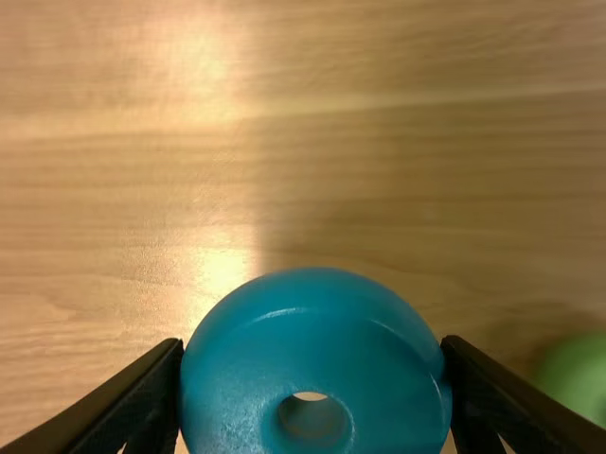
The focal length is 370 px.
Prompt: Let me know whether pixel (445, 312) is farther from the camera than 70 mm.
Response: Yes.

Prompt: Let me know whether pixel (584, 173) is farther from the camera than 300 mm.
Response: No.

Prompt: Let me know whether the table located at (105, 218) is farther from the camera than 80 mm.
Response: Yes.

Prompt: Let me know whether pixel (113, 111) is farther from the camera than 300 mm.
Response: No.

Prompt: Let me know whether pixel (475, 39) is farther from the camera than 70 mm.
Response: Yes.

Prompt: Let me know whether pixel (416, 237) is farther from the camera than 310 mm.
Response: No.

